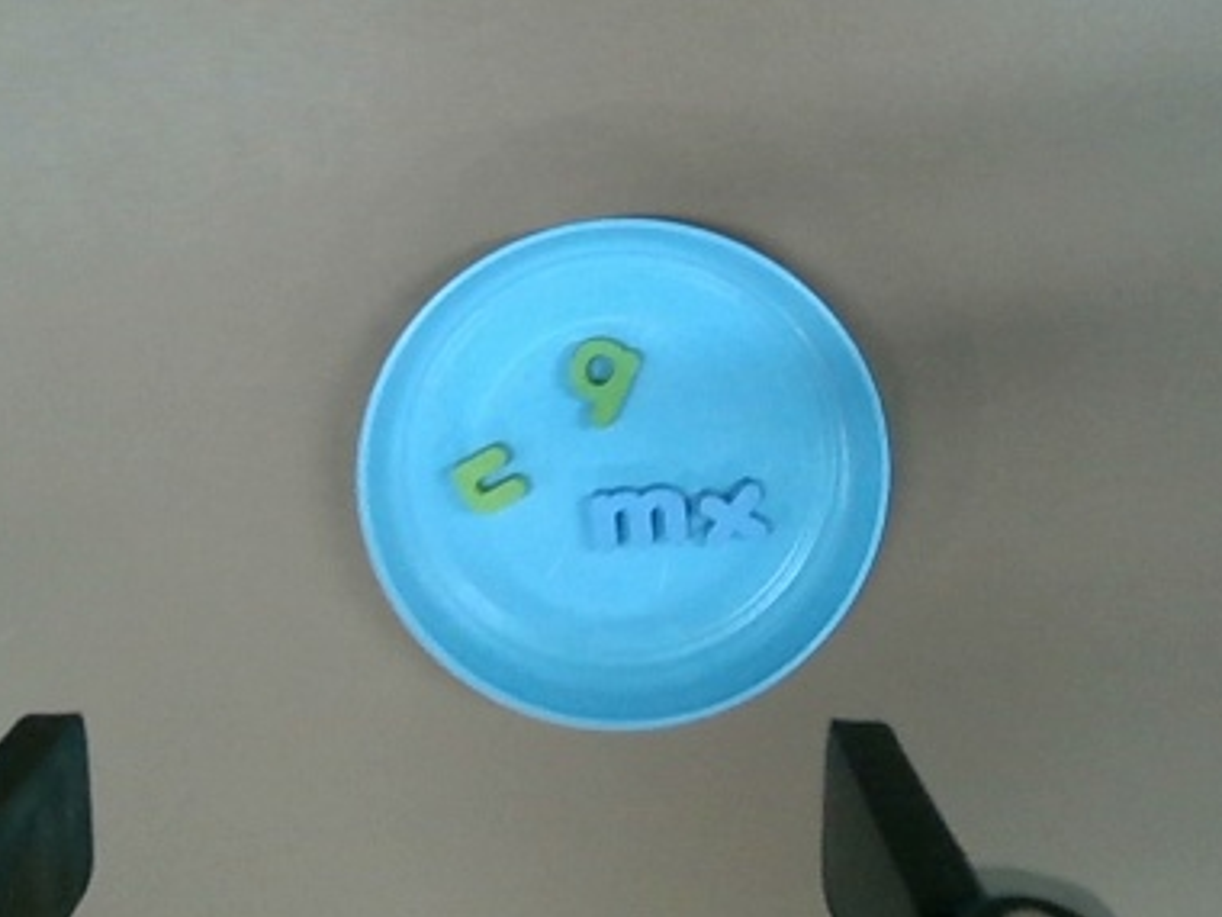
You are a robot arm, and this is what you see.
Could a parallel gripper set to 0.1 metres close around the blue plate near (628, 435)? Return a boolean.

false

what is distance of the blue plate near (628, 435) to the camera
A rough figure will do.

Maybe 0.49 metres.

